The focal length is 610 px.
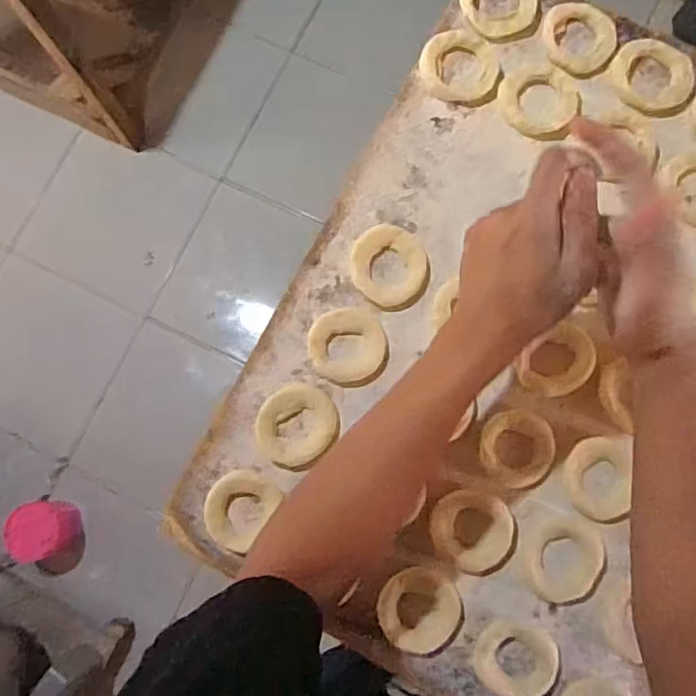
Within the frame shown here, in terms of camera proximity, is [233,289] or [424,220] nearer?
[424,220]

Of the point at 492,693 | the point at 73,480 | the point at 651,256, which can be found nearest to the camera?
the point at 651,256

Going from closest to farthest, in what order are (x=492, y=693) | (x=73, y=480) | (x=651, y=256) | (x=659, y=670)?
(x=651, y=256)
(x=659, y=670)
(x=492, y=693)
(x=73, y=480)

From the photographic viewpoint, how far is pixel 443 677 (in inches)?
19.43

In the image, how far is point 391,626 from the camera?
49.3 cm

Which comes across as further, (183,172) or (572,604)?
(183,172)

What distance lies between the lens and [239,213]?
164.3 cm

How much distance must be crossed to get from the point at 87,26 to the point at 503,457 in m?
1.465

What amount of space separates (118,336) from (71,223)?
31.2cm

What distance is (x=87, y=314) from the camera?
1.516 meters

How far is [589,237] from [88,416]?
4.551 ft

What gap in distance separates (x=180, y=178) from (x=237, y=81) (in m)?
0.298

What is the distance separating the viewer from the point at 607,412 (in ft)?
1.680

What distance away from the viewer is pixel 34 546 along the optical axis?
1351 millimetres

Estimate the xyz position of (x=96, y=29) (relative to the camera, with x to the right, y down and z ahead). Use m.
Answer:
(-0.599, -0.759, 1.449)

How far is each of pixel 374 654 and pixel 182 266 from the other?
1.264 metres

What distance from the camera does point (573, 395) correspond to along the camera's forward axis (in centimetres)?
51.6

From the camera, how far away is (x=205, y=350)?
1550 millimetres

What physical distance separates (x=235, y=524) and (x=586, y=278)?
13.35 inches

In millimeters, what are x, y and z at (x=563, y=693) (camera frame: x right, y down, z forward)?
(174, 279, 490)

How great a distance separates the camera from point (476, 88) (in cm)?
55.7

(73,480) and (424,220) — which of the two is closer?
(424,220)

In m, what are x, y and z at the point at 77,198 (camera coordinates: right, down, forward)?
(-0.683, -0.377, 1.533)
